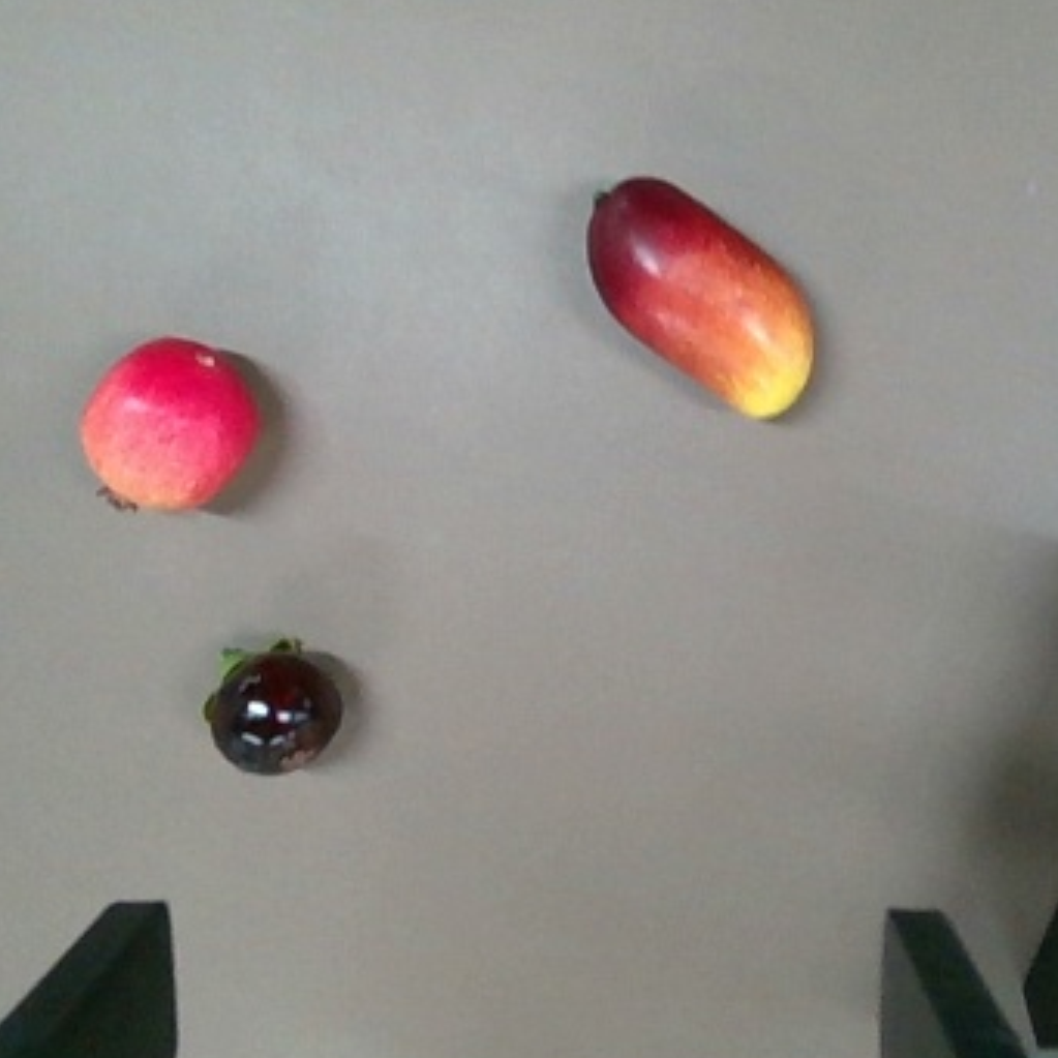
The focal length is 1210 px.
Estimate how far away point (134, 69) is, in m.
0.582
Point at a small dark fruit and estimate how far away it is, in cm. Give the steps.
Location: (277, 705)
Edge pixels: (209, 719), (341, 696)
Span in pixels = √((341 − 209)² + (719 − 696)²) = 134 px
True span ≈ 6.1 cm
Distance = focal length × true span / span in pixels = 1210 × 6.1 / 134 = 55.1 cm
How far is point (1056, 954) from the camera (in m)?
0.548
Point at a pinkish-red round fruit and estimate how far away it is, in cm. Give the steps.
Location: (169, 423)
Edge pixels: (102, 493), (231, 363)
Span in pixels = √((231 − 102)² + (493 − 363)²) = 183 px
True span ≈ 8.3 cm
Distance = focal length × true span / span in pixels = 1210 × 8.3 / 183 = 54.9 cm
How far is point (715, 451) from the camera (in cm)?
56.9
